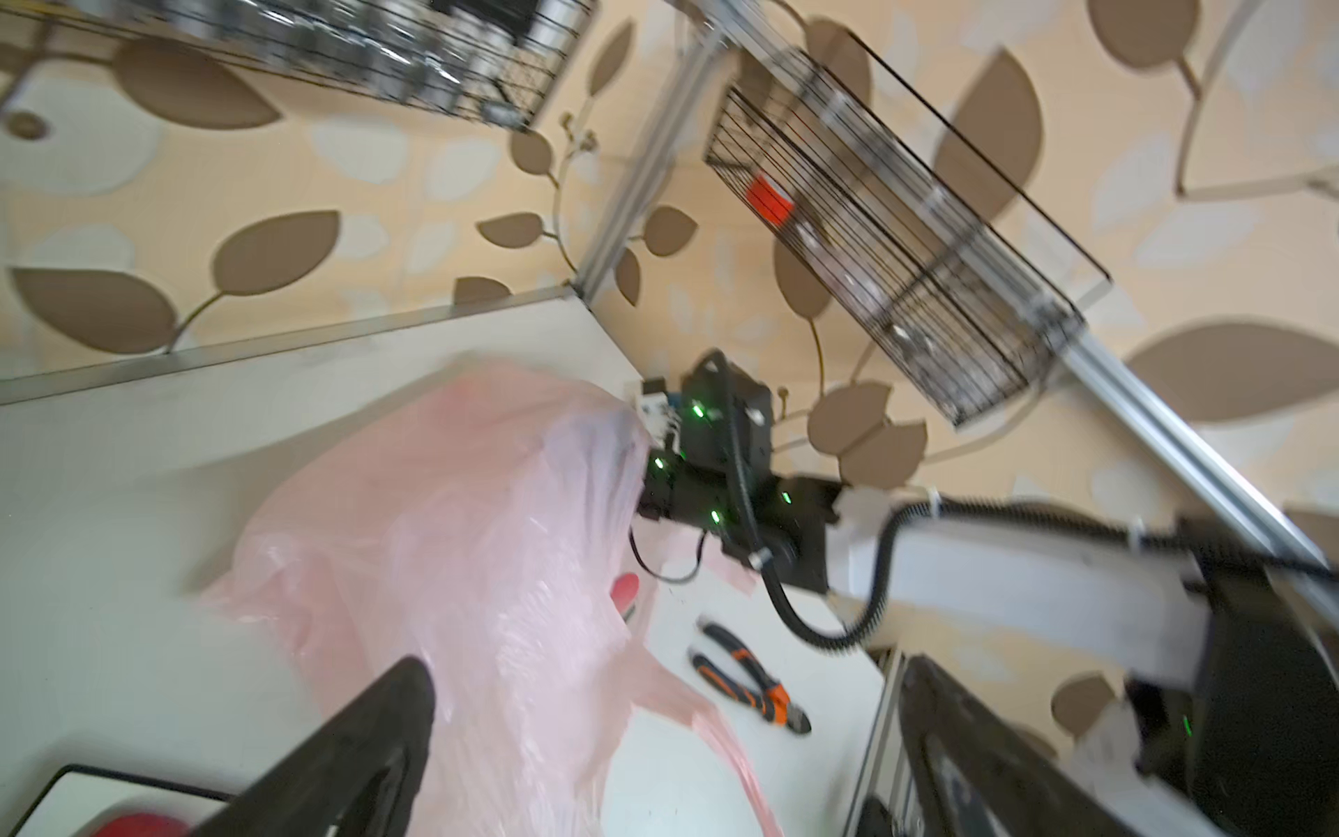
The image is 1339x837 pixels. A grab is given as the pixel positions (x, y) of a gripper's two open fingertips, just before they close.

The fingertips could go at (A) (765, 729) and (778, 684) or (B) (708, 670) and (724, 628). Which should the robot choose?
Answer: A

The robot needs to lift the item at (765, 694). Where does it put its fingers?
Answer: [[736, 729], [757, 650]]

